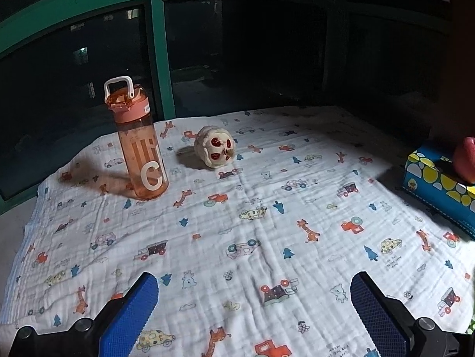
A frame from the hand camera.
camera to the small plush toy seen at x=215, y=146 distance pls about 47.2 cm
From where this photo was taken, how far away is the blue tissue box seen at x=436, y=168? about 36.0 cm
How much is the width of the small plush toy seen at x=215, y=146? about 8.0 cm
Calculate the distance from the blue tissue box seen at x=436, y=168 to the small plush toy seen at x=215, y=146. about 44.8 cm
